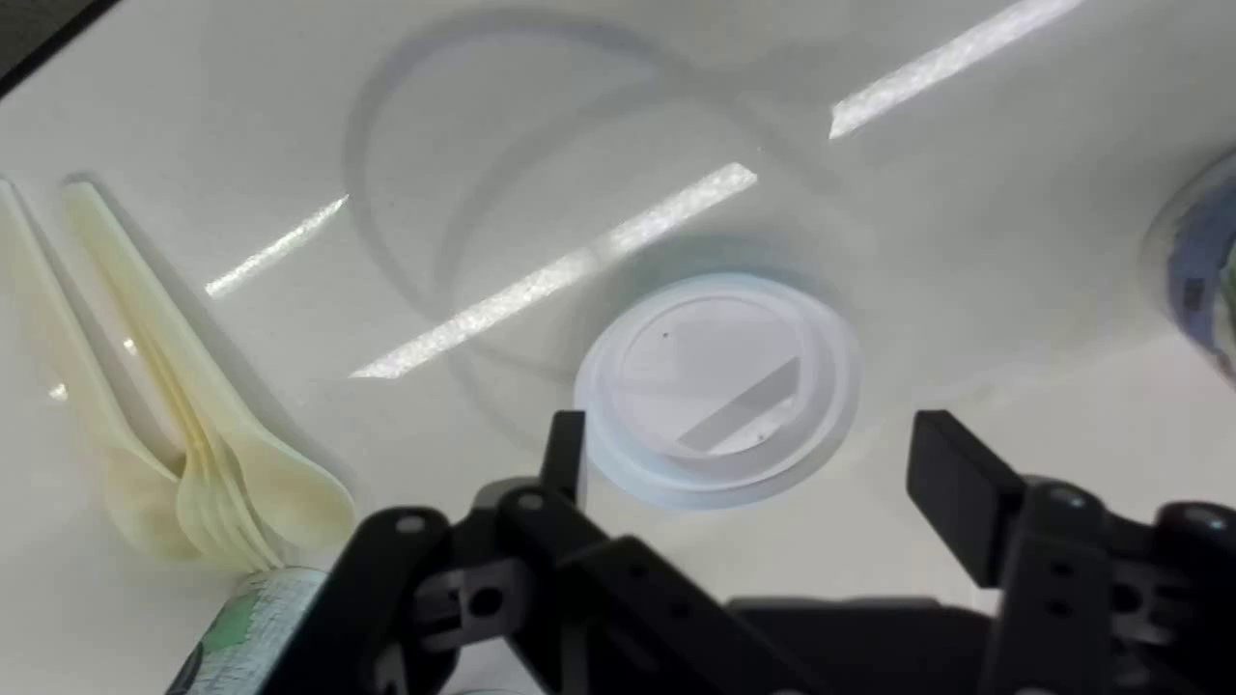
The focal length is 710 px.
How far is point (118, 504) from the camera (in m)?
0.26
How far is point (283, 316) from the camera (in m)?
0.23
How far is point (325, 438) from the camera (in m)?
0.26
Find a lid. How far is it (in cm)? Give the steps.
Pixel: (718, 379)
Opposite edges: (575, 391), (858, 391)
Apparent size = 858 − 575 = 283 px
Physical size ≈ 9.9 cm
Distance from the camera = focal length × physical size ÷ apparent size = 710 × 9.9 ÷ 283 = 24.8 cm
